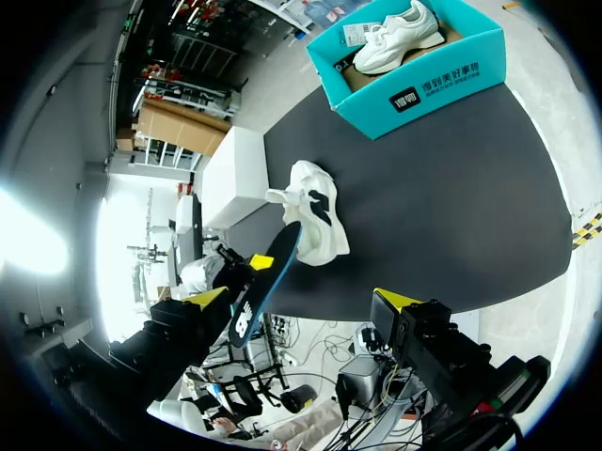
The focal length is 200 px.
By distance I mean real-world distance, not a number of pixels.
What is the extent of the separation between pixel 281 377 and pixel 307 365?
1.570 ft

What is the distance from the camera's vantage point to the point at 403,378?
747mm

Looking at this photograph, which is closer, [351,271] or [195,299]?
[195,299]

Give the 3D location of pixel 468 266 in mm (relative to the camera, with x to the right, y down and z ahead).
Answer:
(306, 82, 263)

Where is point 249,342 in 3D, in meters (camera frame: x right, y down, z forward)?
(-0.521, 1.200, 1.669)

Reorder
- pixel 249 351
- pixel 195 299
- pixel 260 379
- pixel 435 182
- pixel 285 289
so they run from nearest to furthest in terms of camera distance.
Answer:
pixel 195 299
pixel 435 182
pixel 285 289
pixel 249 351
pixel 260 379

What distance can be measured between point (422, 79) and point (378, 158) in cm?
21.4

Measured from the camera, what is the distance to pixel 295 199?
0.439 meters

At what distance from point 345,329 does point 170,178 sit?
4902mm

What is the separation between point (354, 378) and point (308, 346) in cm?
76.6

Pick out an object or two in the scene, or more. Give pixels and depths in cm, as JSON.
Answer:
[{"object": "insole", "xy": [261, 293], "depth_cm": 29.6}, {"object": "shoe", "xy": [316, 209], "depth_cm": 45.6}]

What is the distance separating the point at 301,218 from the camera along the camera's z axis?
0.447m

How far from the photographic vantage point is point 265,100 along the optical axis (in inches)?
91.25

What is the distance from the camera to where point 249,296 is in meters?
0.312

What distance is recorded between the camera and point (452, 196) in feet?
0.967

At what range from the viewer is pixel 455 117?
10.83 inches

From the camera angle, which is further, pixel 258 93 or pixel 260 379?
pixel 258 93

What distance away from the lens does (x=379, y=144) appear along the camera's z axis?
412 mm
